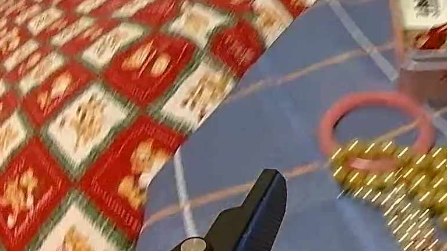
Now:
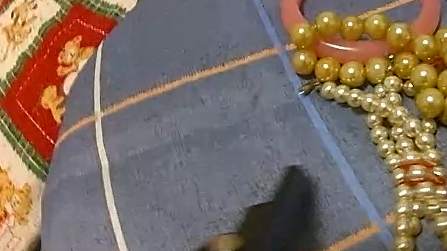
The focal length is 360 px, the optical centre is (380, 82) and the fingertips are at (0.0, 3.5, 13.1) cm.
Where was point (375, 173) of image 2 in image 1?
[390, 245]
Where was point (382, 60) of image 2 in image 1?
[393, 171]
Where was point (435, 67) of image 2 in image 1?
[429, 174]
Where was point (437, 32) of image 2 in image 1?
[431, 150]
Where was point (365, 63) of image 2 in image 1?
[381, 174]
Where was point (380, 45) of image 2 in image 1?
[391, 161]
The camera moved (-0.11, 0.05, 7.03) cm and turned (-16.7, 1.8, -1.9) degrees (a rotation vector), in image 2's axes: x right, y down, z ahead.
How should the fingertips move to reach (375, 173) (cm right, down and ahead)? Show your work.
Match in image 1: (390, 245)
Lens distortion: too large to triangulate
Depth by eye ~ 12.7 cm
Right of the camera = (x - centre x) * depth / focal length = (375 - 380) * 12.7 / 360 = -0.2 cm
Down from the camera = (y - centre y) * depth / focal length = (173 - 82) * 12.7 / 360 = 3.2 cm
Offset = (right, down, depth) - fingertips = (-0.2, 3.2, 12.7) - (0.0, 3.5, 13.1) = (-0.2, -0.3, -0.4) cm
Would closing now pinch that exact spot? yes
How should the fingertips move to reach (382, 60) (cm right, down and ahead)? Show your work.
Match in image 1: (393, 171)
Lens distortion: small
With the camera's turn undone = (393, 171) rotated by (16.7, -1.8, 1.9) degrees = (380, 64)
Disparity in y = 64 - 60 = 4 px, too small to triangulate
Depth by eye ~ 14.4 cm
Right of the camera = (x - centre x) * depth / focal length = (382 - 380) * 14.4 / 360 = 0.1 cm
Down from the camera = (y - centre y) * depth / focal length = (60 - 82) * 14.4 / 360 = -0.9 cm
Offset = (right, down, depth) - fingertips = (0.1, -0.9, 14.4) - (0.0, 3.5, 13.1) = (0.1, -4.4, 1.3) cm
Would closing now pinch that exact spot? no
